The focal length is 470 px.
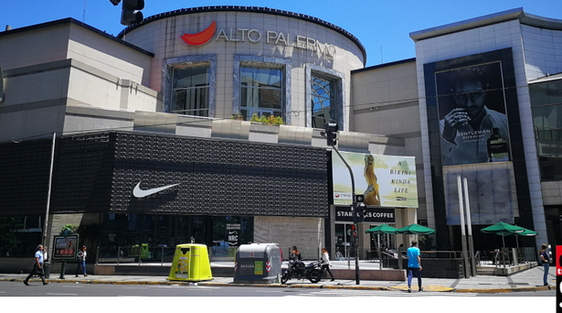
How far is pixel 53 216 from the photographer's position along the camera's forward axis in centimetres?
2976

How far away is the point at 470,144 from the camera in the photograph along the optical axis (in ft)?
123

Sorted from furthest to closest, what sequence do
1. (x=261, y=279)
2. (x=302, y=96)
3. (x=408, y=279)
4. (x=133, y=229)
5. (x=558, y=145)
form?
1. (x=302, y=96)
2. (x=558, y=145)
3. (x=133, y=229)
4. (x=261, y=279)
5. (x=408, y=279)

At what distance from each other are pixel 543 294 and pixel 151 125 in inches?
990

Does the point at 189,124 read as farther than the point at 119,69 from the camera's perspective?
No

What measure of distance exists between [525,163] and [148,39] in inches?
1332

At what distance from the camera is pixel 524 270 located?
28.2 meters

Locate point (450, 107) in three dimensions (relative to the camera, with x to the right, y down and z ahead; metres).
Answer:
(13.94, -4.03, 38.61)

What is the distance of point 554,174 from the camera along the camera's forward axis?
116 ft

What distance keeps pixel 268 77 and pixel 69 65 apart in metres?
16.4

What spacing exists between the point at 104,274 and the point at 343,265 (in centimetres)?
1344

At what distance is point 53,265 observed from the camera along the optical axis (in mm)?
28733

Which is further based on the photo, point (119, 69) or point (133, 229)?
point (119, 69)

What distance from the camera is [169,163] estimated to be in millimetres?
30996

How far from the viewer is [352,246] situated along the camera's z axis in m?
35.5

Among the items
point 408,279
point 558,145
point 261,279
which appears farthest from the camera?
point 558,145

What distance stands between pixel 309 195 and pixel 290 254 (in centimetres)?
895

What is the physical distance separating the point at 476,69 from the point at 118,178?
2888 cm

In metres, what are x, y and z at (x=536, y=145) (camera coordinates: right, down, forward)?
(19.59, -0.87, 35.81)

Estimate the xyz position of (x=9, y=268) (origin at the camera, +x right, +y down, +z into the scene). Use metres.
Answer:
(-17.09, 7.05, 29.93)

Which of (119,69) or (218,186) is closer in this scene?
(218,186)

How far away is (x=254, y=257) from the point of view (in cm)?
2020

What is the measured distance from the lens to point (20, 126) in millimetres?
32260
